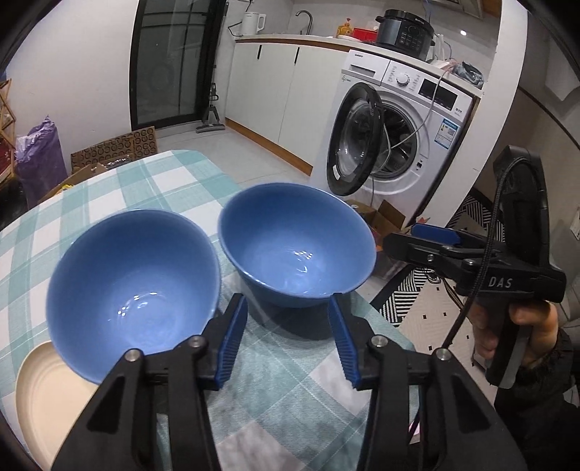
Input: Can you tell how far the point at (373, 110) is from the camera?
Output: About 56.7 centimeters.
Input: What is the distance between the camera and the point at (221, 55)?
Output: The depth is 131.6 centimeters.
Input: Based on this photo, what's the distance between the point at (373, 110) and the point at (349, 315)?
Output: Roughly 68.5 centimeters in a straight line.
